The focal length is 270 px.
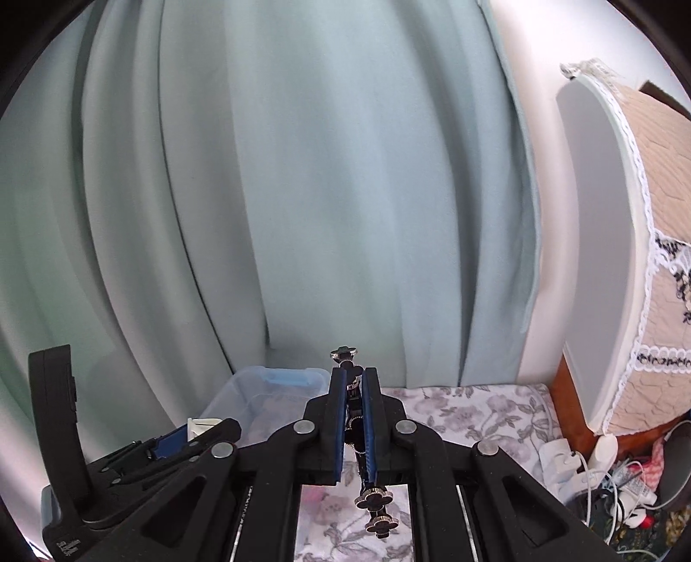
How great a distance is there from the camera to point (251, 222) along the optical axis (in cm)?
37.7

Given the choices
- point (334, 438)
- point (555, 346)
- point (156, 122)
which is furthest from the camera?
point (555, 346)

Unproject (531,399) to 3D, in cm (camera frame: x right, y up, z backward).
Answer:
(36.9, -19.3, -42.3)

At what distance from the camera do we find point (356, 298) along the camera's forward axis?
443 mm

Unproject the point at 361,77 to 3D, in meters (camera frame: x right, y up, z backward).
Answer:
(0.015, 0.306, -0.260)

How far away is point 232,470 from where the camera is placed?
0.204 ft

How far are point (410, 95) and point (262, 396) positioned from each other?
565 mm

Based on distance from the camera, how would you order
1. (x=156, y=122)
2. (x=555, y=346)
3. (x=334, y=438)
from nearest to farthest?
(x=334, y=438)
(x=156, y=122)
(x=555, y=346)

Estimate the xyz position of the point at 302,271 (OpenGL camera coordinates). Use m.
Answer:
(-0.076, 0.052, -0.415)

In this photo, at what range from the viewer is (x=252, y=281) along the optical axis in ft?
1.539

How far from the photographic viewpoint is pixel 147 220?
1.070 ft

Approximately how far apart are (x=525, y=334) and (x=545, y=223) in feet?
0.687

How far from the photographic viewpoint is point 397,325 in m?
0.472

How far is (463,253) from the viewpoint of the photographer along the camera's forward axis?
1.181ft

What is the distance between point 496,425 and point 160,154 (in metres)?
0.773

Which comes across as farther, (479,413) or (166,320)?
(479,413)

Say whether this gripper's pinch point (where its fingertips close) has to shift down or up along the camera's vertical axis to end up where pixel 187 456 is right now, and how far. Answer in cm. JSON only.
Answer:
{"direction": "down", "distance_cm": 5.0}

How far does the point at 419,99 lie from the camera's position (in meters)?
0.254

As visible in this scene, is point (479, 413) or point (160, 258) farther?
point (479, 413)

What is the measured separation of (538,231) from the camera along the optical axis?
0.860 feet

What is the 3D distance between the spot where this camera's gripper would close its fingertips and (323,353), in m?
0.396

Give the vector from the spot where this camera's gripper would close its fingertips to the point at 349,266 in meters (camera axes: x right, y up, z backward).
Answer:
(-0.003, 0.096, -0.284)

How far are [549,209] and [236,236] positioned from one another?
21.25 inches

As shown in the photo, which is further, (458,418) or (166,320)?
(458,418)

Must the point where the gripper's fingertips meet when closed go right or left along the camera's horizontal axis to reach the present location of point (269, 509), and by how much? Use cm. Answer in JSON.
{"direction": "left", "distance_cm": 2.1}

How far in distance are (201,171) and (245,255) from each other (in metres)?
0.176

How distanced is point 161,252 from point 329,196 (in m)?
0.295
